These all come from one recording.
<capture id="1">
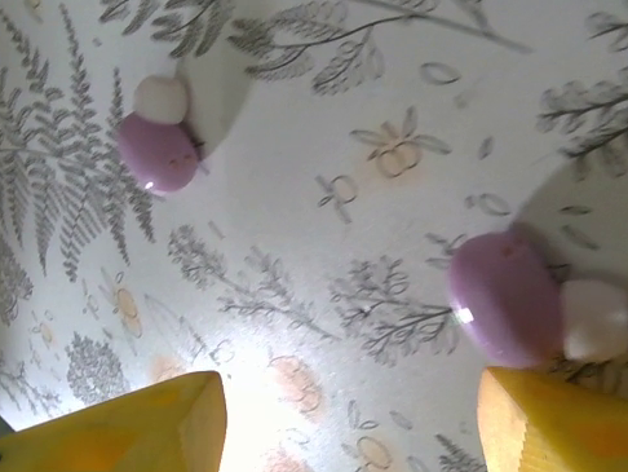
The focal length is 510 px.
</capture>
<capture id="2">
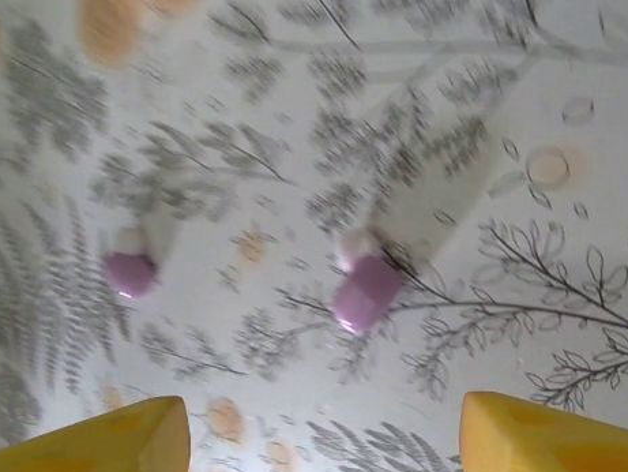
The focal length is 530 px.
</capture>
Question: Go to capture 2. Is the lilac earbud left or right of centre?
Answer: Left

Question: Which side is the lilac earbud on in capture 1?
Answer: Left

